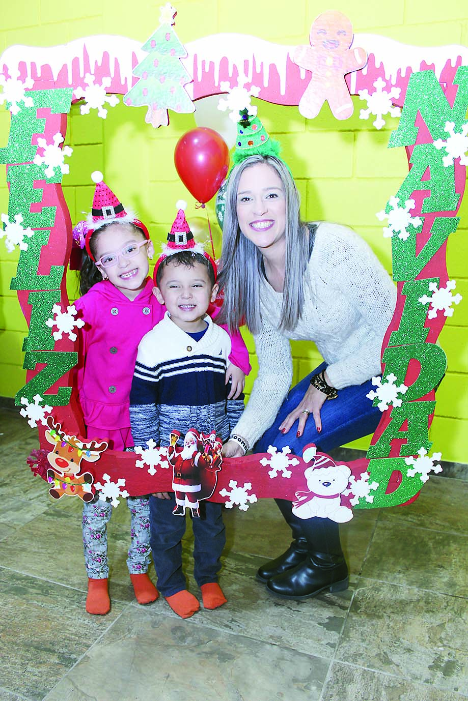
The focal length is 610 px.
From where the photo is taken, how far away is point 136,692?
4.33 ft

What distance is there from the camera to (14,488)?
2.25 m

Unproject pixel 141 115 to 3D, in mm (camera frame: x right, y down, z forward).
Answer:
(-370, -945, 2445)

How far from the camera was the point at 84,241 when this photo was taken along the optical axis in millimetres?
1522

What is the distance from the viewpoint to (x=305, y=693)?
1.32 m

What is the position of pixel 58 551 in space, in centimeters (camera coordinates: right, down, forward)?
(-53, 61, 185)

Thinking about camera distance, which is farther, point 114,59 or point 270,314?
point 270,314

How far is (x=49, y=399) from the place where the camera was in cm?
146

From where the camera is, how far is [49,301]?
141 cm

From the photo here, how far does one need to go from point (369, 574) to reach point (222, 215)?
110cm

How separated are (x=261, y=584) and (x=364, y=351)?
0.72 m

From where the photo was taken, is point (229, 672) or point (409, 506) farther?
point (409, 506)

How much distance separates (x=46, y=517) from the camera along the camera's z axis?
2.04 m

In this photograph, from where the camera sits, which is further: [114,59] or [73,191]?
[73,191]

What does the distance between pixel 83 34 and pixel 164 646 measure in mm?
2274

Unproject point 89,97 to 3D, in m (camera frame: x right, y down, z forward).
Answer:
(-0.32, -0.56, 1.34)

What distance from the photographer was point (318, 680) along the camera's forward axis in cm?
136

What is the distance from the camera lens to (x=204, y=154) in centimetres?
167

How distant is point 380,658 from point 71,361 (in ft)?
3.31

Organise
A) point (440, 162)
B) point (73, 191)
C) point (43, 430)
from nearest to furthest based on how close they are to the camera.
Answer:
1. point (440, 162)
2. point (43, 430)
3. point (73, 191)

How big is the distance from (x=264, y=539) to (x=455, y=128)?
1.32 m

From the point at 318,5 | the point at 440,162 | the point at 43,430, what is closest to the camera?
the point at 440,162

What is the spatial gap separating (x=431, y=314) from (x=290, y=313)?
1.11 feet
